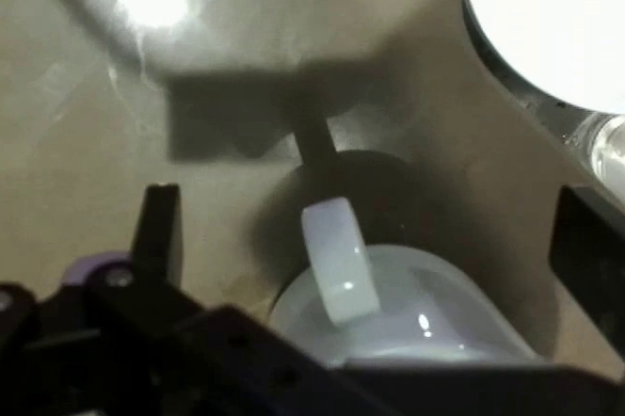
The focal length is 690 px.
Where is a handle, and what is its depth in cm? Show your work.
Pixel: (339, 261)
Endpoints: (309, 269), (365, 252)
Size in the image = √((365 - 309)² + (269 - 252)²) = 59 px
True size ≈ 1.5 cm
Depth = focal length × true size / size in the image = 690 × 1.5 / 59 = 17.5 cm
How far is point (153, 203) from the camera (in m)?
0.14
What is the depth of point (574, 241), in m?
0.15
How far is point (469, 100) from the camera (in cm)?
21.4
